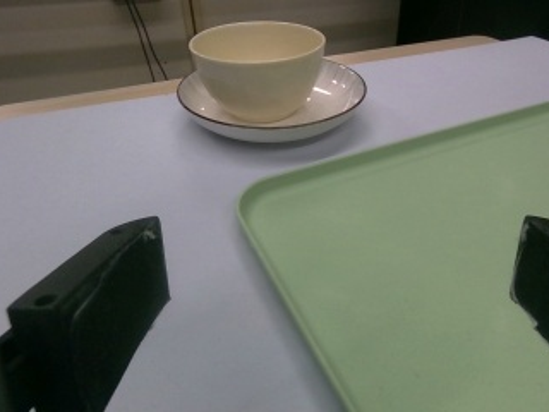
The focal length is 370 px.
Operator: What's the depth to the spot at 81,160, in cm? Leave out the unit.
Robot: 32.5
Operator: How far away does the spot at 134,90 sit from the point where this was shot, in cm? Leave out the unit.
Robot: 49.6
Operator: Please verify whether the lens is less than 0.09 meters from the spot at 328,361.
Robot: no
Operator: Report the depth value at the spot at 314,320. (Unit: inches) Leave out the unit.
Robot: 7.6
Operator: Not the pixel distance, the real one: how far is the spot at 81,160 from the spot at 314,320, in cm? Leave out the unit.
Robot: 24.6
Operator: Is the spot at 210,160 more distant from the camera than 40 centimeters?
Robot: no
